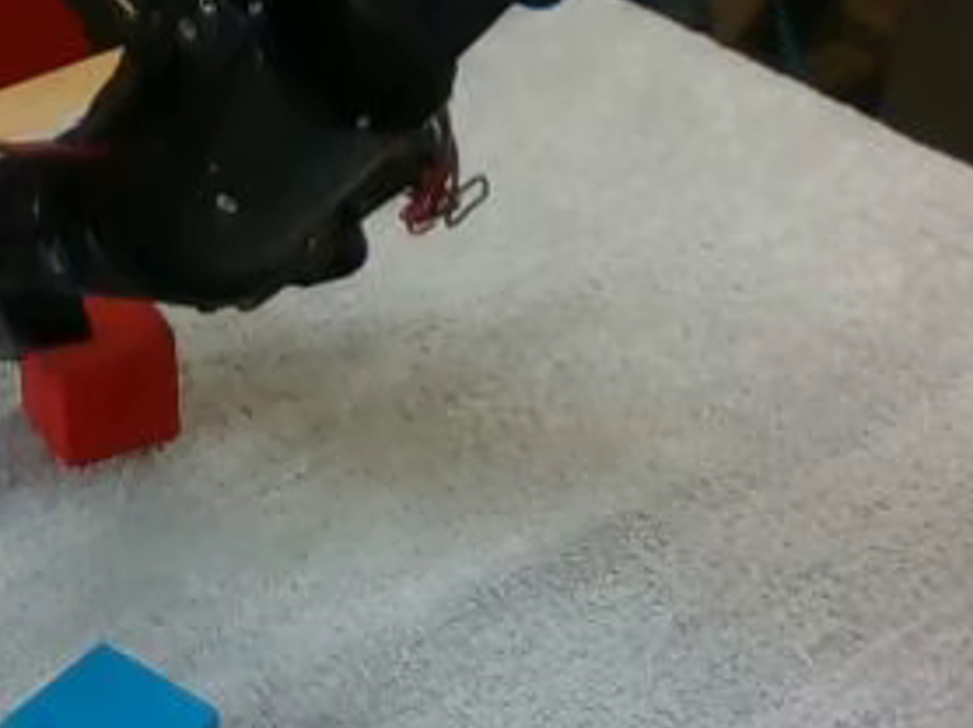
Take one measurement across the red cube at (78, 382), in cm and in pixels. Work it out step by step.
True size ≈ 4.8 cm
Edge pixels: (21, 387), (178, 375)
Size in the image = √((178 - 21)² + (387 - 375)²) = 157 px
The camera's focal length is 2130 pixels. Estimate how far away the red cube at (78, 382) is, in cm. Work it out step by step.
Depth = focal length · true size / size in the image = 2130 · 4.8 / 157 = 65.1 cm
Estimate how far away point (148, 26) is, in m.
0.503
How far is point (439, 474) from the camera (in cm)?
65.8
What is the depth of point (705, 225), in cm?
77.0
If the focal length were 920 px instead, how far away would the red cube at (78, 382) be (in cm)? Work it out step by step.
Depth = focal length · true size / size in the image = 920 · 4.8 / 157 = 28.1 cm
